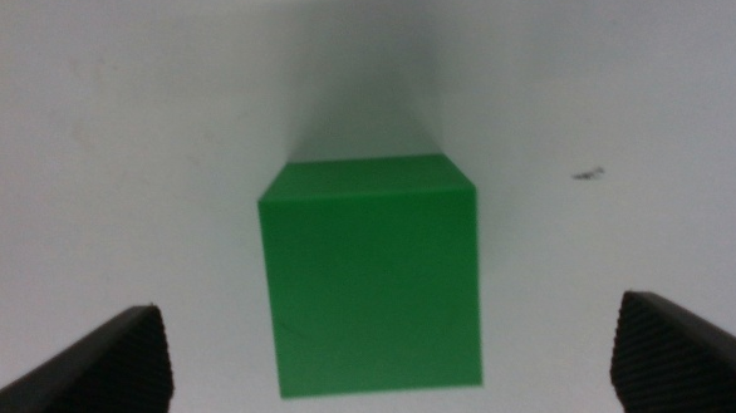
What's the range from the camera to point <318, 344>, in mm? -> 135 mm
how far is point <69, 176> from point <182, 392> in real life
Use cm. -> 7.9 cm
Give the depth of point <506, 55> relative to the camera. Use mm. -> 166 mm
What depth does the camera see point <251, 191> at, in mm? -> 176 mm
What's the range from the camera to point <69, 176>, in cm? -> 17.3 cm
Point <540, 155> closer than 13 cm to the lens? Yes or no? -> no
